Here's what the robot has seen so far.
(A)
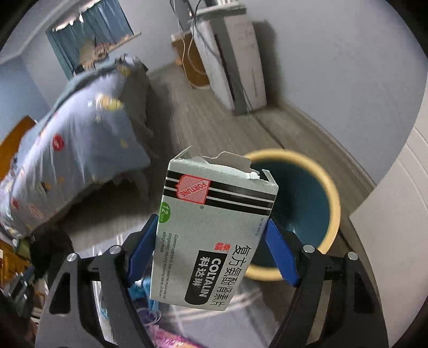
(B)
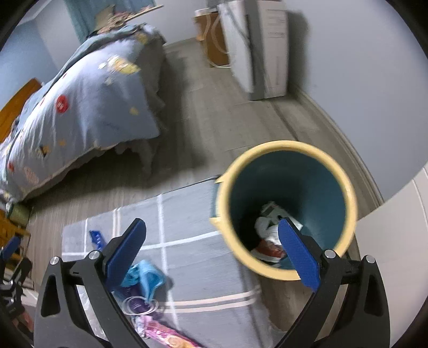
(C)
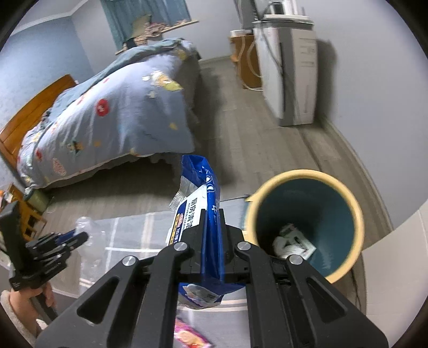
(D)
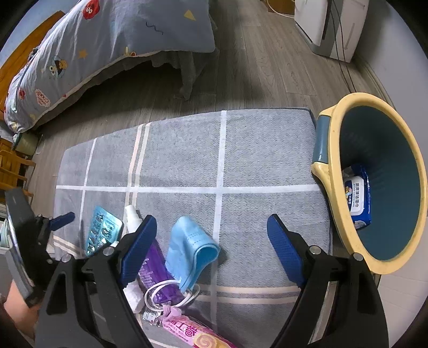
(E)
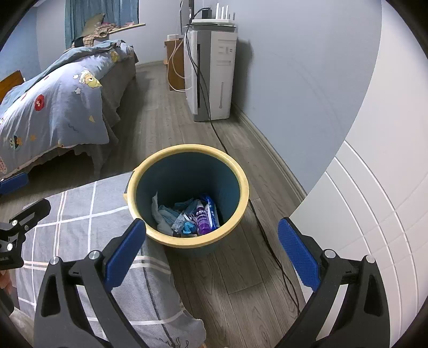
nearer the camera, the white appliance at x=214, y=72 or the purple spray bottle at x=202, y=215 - The purple spray bottle.
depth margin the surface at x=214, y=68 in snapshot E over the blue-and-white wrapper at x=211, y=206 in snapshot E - 0.27 m.
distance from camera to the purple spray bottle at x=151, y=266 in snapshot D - 0.15 m.
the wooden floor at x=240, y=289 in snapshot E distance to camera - 0.41 m.
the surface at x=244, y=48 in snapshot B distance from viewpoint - 0.58 m.
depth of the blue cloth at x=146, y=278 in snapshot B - 0.22 m.
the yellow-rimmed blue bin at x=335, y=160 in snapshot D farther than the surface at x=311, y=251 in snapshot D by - 0.07 m.
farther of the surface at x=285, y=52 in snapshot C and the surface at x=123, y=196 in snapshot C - The surface at x=123, y=196 in snapshot C.
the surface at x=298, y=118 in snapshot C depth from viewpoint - 0.81 m.
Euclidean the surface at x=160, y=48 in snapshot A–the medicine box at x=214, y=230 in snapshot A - 3.12 m.
